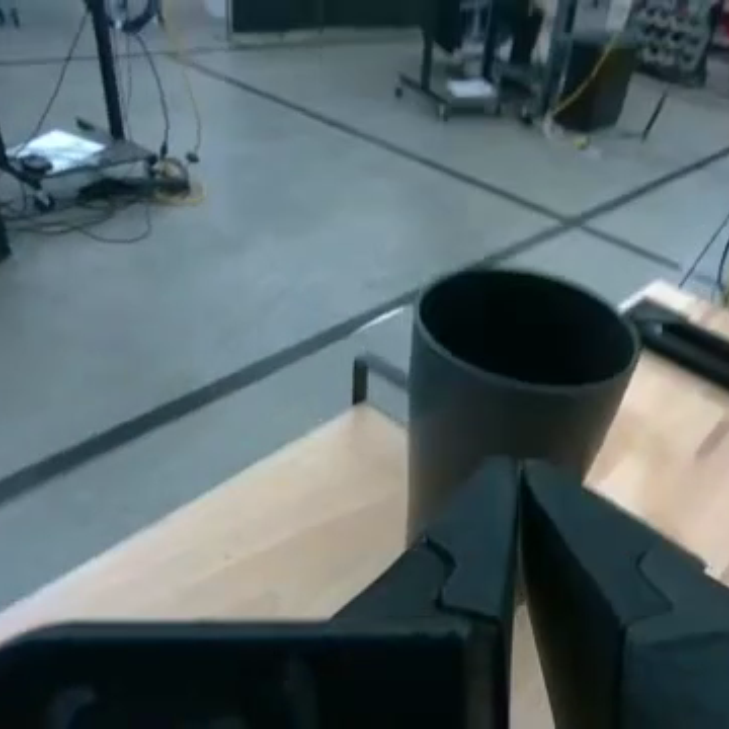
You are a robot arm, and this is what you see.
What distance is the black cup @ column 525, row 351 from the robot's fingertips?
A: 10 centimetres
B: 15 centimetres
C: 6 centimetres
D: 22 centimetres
B
